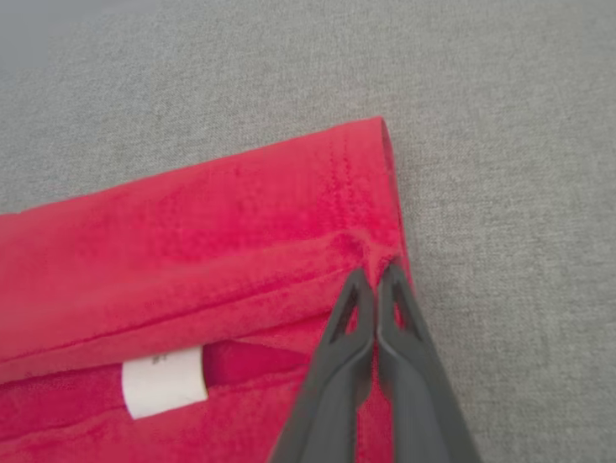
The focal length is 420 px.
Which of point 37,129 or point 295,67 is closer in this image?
point 295,67

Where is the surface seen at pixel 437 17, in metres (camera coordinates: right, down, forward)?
(0.054, -0.089, 0.168)

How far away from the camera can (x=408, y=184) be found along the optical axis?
0.137 m

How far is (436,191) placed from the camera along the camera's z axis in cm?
13.3

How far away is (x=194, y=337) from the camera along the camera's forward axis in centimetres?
12.3

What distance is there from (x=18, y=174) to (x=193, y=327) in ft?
0.507

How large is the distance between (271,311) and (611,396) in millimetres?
92

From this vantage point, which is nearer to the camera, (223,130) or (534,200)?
(534,200)

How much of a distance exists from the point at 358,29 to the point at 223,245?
4.48 inches

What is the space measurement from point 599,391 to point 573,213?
0.166ft

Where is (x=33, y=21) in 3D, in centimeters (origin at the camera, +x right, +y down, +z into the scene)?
(-38.7, -29.8, 64.6)

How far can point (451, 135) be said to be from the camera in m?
0.140

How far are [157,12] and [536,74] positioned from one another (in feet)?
0.700

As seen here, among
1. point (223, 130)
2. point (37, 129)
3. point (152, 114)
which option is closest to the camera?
point (223, 130)

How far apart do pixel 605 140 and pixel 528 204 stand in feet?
0.109

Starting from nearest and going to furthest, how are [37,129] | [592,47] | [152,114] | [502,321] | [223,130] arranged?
[502,321] → [592,47] → [223,130] → [152,114] → [37,129]

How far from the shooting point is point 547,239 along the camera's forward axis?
0.114 metres

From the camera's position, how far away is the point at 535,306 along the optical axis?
10.8 centimetres

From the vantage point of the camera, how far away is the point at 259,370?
0.121 meters

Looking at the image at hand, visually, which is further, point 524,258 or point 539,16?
point 539,16

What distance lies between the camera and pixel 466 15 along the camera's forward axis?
6.42 inches

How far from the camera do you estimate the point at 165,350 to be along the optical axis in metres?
0.125

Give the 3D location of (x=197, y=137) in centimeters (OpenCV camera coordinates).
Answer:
(-4.6, -3.9, 18.5)
